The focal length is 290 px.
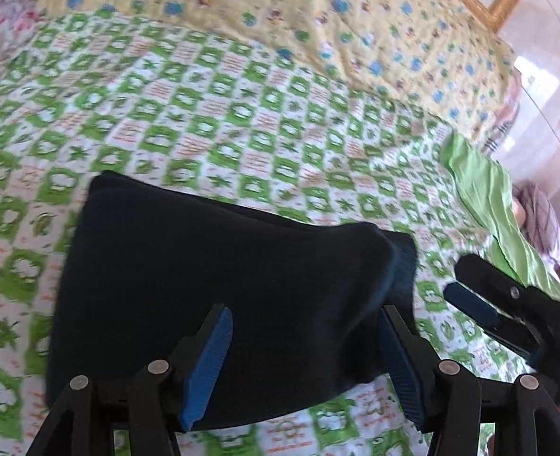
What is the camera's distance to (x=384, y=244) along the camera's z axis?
0.194 metres

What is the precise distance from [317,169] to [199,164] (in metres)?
0.177

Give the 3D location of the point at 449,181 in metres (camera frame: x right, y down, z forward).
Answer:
(0.367, -0.104, 0.551)

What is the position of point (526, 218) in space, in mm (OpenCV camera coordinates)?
(1342, -62, 1168)

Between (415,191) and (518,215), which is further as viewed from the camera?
(518,215)

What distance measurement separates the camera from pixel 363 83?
548 millimetres

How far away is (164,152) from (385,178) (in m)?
0.327

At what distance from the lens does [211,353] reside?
86mm

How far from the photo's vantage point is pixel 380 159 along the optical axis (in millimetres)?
476

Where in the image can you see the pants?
(216, 290)

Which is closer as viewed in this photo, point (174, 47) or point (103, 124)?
point (103, 124)

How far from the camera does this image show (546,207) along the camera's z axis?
1.095m

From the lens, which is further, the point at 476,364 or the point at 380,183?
the point at 380,183

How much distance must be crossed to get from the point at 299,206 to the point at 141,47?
0.361 metres

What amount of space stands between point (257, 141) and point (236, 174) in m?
0.080

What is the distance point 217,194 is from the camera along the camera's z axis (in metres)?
0.287

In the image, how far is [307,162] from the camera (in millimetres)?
405

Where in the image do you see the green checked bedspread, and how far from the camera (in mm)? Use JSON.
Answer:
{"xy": [225, 139], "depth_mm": 355}

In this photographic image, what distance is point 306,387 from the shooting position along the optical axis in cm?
15.2
